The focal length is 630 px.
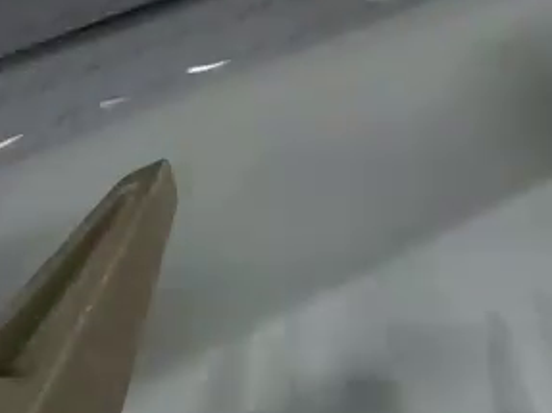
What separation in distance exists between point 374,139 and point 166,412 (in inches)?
6.76

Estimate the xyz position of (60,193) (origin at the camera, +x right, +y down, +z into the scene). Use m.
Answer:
(-0.109, -0.007, 0.348)

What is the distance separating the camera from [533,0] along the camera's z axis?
1.316ft

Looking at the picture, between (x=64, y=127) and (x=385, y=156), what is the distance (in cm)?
17.6

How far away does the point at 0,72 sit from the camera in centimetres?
34.3

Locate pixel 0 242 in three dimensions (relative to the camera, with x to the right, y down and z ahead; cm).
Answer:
(-13.1, 1.8, 33.2)

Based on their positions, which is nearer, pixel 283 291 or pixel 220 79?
pixel 283 291

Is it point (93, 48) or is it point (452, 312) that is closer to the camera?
point (452, 312)

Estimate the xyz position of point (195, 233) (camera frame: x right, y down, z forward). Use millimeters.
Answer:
(-37, 13, 316)

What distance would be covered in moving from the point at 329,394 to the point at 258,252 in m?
0.080

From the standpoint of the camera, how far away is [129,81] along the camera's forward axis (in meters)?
0.366

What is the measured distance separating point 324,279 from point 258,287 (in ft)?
0.097

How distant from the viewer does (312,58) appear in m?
0.391

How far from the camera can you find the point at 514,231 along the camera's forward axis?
0.931 ft

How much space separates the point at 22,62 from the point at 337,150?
0.543 ft

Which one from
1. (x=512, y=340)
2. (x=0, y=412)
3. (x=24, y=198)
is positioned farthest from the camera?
(x=24, y=198)

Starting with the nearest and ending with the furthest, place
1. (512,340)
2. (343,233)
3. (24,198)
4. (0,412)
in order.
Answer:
1. (0,412)
2. (512,340)
3. (343,233)
4. (24,198)

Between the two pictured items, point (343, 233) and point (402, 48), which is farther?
point (402, 48)

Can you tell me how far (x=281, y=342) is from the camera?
267 millimetres

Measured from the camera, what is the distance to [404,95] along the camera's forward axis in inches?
14.08

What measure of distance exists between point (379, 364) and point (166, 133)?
18.6 centimetres

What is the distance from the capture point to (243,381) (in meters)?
0.258

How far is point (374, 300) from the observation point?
27.3cm
